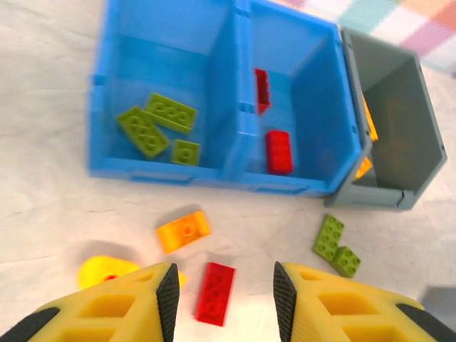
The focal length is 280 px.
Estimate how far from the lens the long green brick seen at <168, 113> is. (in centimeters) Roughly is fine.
Relative to the camera, the long green brick seen at <168, 113> sits at a depth of 36 cm.
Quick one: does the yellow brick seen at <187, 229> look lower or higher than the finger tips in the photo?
The yellow brick seen at <187, 229> is higher in the photo.
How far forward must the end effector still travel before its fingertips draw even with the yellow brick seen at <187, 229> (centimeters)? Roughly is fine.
The forward offset of the yellow brick seen at <187, 229> from the gripper's fingertips along the gripper's pointing direction is 20 cm.
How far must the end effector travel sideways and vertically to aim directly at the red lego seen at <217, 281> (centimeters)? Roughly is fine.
The in-plane displacement between the gripper axis and the red lego seen at <217, 281> amounts to 1 cm to the left and 18 cm down.
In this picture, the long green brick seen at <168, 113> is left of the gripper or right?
The long green brick seen at <168, 113> lies to the gripper's left.
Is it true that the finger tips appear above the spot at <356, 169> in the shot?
No.
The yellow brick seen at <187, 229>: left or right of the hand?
Horizontally, the yellow brick seen at <187, 229> is offset from the gripper to the left.
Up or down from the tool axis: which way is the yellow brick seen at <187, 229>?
In the tool frame, pointing straight at the yellow brick seen at <187, 229> requires the gripper to move down.
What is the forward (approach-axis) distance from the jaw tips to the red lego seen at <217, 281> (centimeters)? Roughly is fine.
The axial distance from the jaws to the red lego seen at <217, 281> is 17 cm.
